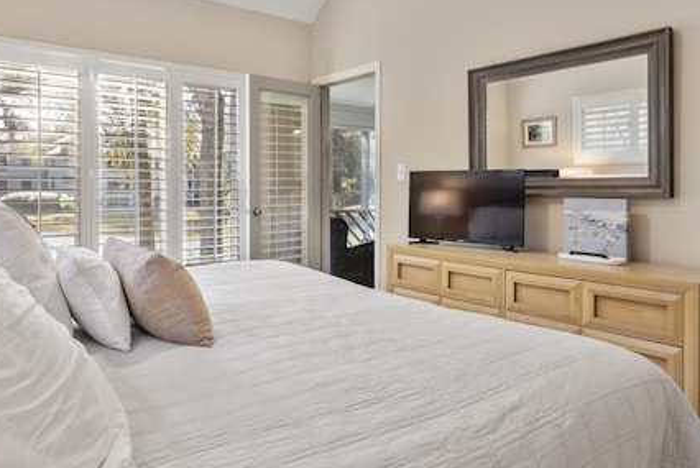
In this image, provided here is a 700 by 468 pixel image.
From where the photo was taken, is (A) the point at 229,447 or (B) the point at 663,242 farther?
(B) the point at 663,242

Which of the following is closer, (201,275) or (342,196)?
(201,275)

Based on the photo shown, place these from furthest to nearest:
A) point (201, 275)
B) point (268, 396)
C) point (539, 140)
1. point (539, 140)
2. point (201, 275)
3. point (268, 396)

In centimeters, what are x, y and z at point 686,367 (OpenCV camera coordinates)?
(136, 53, 224)

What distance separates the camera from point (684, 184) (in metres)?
2.61

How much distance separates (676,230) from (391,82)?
2.21m

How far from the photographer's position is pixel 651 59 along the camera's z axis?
2.62 m

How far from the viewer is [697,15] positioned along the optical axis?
8.15 ft

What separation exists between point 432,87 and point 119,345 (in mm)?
2939

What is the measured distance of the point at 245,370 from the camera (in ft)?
4.37

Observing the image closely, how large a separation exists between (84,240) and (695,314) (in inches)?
137

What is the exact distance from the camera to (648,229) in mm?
2758

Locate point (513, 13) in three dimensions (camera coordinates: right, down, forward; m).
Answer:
(1.03, -1.40, 3.21)

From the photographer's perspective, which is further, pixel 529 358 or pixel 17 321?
pixel 529 358

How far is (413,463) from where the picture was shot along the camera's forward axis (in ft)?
3.18

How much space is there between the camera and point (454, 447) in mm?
1031

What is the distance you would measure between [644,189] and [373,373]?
207 centimetres

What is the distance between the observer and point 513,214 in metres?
3.13

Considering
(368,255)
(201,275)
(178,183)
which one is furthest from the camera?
(368,255)

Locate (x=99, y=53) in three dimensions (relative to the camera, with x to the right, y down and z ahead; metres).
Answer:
(-1.79, -1.29, 3.47)

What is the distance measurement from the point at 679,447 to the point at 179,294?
1.42 meters

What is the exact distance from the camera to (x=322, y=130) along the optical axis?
4.80 metres

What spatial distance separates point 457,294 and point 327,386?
79.4 inches
